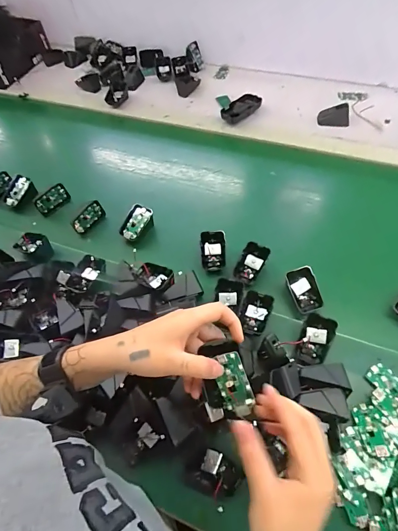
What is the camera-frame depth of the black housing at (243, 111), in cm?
79.8
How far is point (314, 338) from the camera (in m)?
0.458
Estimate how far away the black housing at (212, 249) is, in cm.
57.6
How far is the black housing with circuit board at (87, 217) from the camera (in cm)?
64.5
